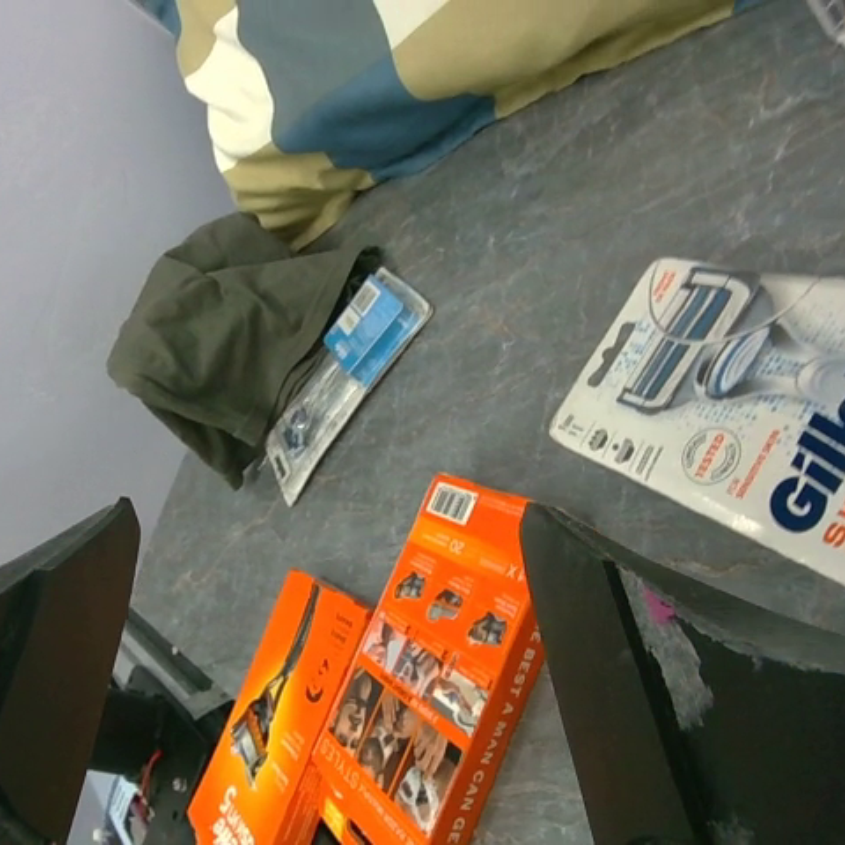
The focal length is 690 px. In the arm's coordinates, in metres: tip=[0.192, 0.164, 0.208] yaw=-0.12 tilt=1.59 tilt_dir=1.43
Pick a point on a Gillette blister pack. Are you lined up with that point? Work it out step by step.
Gillette blister pack: at (740, 391)
Where the gripper would land if lowered vertically: (751, 713)
Error right in the image ≈ 0.052 m
Error up in the image ≈ 0.104 m
Image right, in the arm's axes = (cos(yaw), sin(yaw)) = (cos(-0.12), sin(-0.12)) = (0.993, -0.120)
Image up, in the arm's axes = (-sin(yaw), cos(yaw)) = (0.120, 0.993)
Move = error right × image right + error up × image up = 0.052 × (0.993, -0.120) + 0.104 × (0.120, 0.993) = (0.064, 0.097) m
Target = tip + move = (0.192, 0.164) + (0.064, 0.097) = (0.256, 0.261) m
Distance to move = √(0.064² + 0.097²) = 0.116 m
Lined up (within 0.02 m)? 0.116 ≥ 0.02, so no
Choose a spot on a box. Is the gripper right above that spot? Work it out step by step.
Box: at (412, 747)
Where the gripper would land if lowered vertically: (751, 713)
Error right in the image ≈ -0.143 m
Error up in the image ≈ 0.019 m (measured in the arm's xy plane; from this camera angle, the point appears below the landing spot)
Image right, in the arm's axes = (cos(yaw), sin(yaw)) = (cos(-0.12), sin(-0.12)) = (0.993, -0.120)
Image up, in the arm's axes = (-sin(yaw), cos(yaw)) = (0.120, 0.993)
Move = error right × image right + error up × image up = -0.143 × (0.993, -0.120) + 0.019 × (0.120, 0.993) = (-0.140, 0.036) m
Target = tip + move = (0.192, 0.164) + (-0.140, 0.036) = (0.052, 0.200) m
Distance to move = √((-0.140)² + 0.036²) = 0.145 m
Lined up (within 0.02 m)? 0.145 ≥ 0.02, so no
